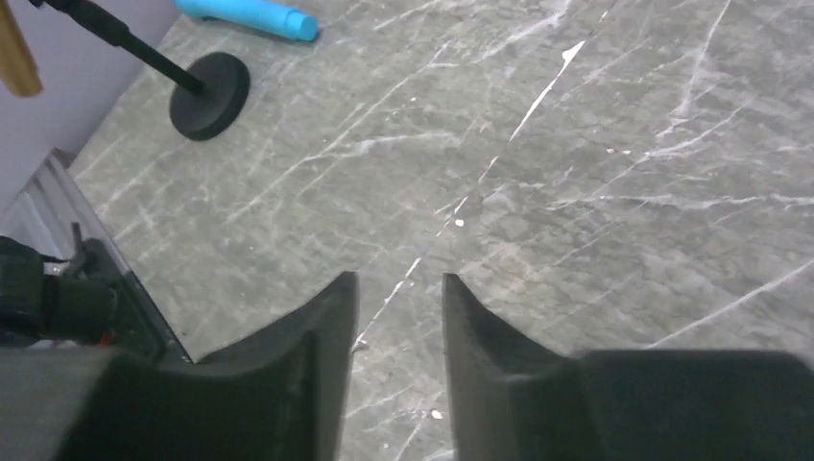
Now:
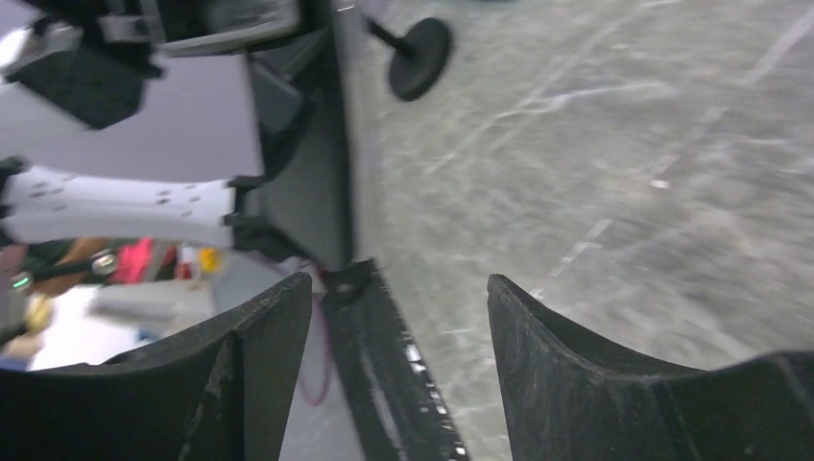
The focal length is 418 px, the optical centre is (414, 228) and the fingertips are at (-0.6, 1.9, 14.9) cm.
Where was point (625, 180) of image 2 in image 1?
[430, 220]
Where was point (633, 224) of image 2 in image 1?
[441, 260]
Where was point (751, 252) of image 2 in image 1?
[532, 276]
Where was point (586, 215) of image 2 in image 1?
[400, 255]
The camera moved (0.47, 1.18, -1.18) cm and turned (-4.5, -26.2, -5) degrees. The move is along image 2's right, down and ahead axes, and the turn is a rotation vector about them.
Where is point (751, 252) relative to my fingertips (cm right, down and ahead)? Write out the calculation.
In image 1: (532, 276)
Lens distortion: small, but the point shifts too little to triangulate reliably
Depth ≈ 24.5 cm
Right of the camera ≈ 20.0 cm
Down from the camera ≈ 1.4 cm
From the fingertips = (right, down, depth) - fingertips = (20.0, 1.4, 24.5) - (-0.6, 1.9, 14.9) = (20.6, -0.5, 9.6) cm
If I closed now, would that point be between the fingertips? no
